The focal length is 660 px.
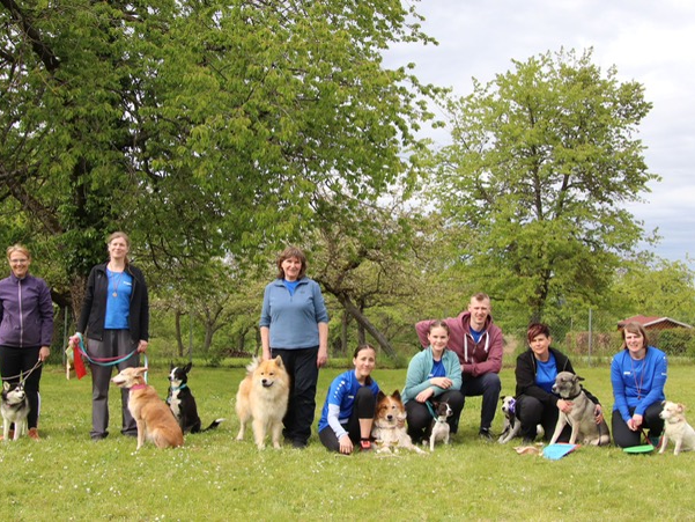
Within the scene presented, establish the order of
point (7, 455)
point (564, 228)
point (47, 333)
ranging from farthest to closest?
point (564, 228) → point (47, 333) → point (7, 455)

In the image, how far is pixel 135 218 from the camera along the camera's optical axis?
1211 cm

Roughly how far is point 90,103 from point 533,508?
976 centimetres

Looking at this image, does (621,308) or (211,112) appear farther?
(621,308)

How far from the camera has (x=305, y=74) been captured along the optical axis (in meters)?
11.0

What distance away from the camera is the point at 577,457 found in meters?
5.89

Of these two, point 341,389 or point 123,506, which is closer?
point 123,506

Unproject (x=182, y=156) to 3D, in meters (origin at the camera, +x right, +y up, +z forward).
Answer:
(-2.86, 1.80, 11.33)

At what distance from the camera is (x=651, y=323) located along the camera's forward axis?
44.7 m

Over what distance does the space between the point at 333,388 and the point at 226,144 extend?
18.6ft

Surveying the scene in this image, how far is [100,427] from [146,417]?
2.51 feet

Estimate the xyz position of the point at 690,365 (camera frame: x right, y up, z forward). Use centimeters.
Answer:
(1227, -372, 2361)

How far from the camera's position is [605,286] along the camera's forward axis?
23969 mm

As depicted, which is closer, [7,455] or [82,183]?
[7,455]

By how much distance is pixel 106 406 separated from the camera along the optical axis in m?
6.62

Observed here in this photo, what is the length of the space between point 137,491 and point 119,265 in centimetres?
266

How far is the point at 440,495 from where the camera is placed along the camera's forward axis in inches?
183

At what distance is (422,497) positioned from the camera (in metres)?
4.65

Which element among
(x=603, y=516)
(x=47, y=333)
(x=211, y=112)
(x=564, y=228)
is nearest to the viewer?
(x=603, y=516)

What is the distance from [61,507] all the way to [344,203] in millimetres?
10044

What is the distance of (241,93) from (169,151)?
7.29 ft

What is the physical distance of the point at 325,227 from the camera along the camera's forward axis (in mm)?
13371

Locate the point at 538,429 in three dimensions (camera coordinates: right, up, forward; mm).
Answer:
(2036, -1802, 7036)
